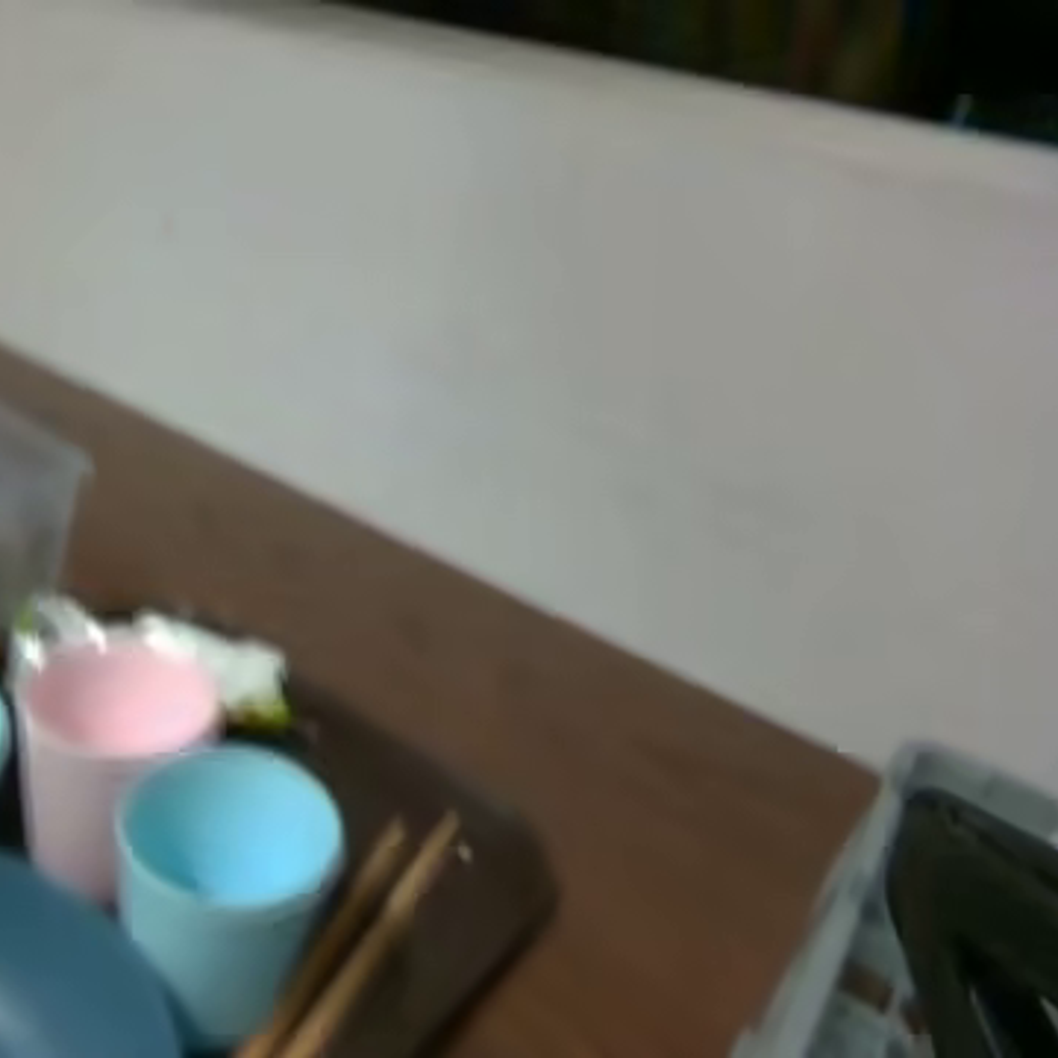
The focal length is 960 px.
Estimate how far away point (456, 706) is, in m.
0.578
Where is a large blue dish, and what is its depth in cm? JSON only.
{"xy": [24, 985], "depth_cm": 32.1}
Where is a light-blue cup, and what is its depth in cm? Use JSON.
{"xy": [227, 824], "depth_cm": 36.1}
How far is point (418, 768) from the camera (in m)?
0.508
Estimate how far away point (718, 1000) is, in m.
0.415
